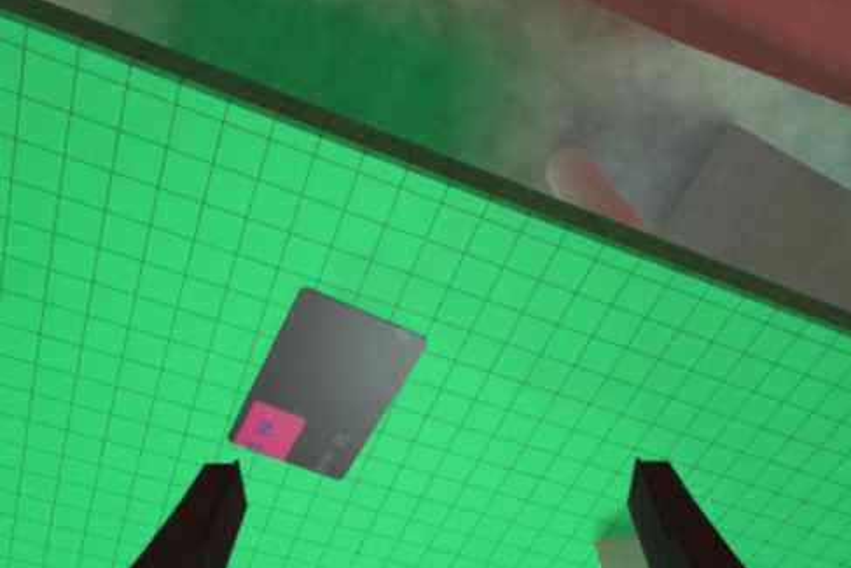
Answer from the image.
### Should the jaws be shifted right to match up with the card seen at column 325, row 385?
no

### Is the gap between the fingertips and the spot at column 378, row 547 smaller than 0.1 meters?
no

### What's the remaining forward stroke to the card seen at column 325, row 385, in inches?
approx. 4.3 inches

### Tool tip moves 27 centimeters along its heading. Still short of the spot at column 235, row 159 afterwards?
no

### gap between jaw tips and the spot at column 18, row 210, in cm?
approx. 18.2 centimeters

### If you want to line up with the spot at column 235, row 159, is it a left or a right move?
left

